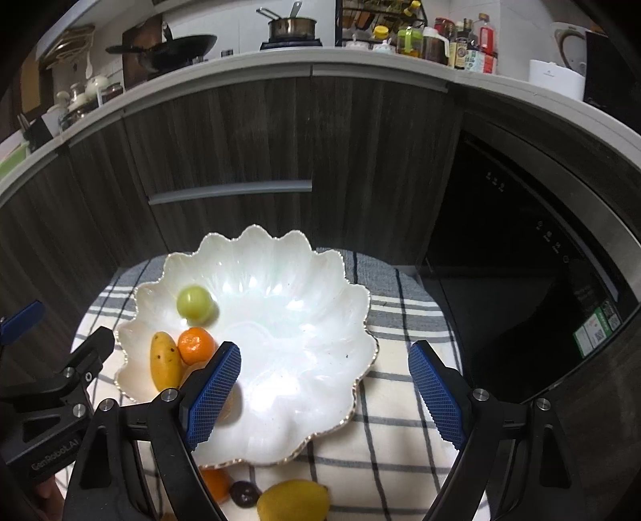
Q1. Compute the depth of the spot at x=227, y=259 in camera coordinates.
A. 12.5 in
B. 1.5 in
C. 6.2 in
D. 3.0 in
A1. A

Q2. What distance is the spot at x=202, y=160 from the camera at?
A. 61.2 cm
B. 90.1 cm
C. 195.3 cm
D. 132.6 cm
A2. A

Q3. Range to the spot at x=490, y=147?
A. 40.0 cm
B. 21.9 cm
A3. A

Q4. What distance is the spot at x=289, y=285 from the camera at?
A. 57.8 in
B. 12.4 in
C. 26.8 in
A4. B

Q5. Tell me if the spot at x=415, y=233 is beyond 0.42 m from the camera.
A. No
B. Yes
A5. B

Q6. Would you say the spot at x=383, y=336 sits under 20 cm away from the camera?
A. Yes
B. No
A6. B

